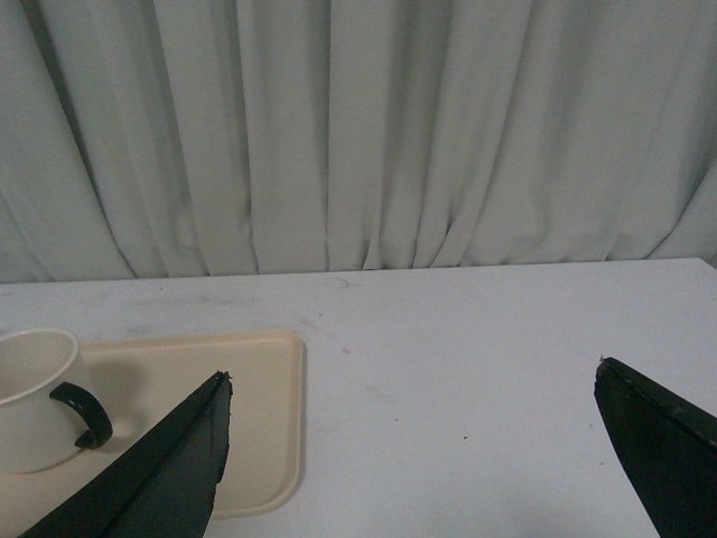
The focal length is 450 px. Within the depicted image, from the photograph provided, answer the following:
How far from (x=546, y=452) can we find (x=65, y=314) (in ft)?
1.888

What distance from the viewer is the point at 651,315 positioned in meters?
0.547

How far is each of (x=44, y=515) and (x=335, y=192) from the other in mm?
413

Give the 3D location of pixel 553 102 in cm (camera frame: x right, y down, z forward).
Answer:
(22.7, -20.0, 51.6)

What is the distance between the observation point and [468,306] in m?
0.570

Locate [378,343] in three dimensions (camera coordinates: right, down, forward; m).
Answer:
(0.022, 0.079, 0.510)

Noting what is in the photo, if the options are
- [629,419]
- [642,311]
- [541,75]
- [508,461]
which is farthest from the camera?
[642,311]

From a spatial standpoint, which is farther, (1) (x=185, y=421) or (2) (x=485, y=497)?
(2) (x=485, y=497)

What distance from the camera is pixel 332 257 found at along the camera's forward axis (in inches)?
24.48

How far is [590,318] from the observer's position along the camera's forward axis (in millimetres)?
544

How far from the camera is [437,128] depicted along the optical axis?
508mm

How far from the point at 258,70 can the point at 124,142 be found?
184 millimetres

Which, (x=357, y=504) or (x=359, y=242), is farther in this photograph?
(x=359, y=242)

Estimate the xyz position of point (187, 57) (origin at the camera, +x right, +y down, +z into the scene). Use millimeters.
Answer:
(-174, -219, 448)

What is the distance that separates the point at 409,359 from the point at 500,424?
0.117 meters

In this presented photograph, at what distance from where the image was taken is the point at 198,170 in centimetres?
52.0

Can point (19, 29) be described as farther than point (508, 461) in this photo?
Yes

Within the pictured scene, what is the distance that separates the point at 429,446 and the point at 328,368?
0.138 m

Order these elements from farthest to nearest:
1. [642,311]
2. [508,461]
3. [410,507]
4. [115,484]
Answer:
1. [642,311]
2. [508,461]
3. [410,507]
4. [115,484]

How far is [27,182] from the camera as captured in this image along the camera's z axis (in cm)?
52.0

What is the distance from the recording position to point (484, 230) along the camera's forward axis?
1.994ft

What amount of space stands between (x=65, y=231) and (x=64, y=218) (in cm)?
2.2

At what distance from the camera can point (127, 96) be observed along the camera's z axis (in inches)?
18.34
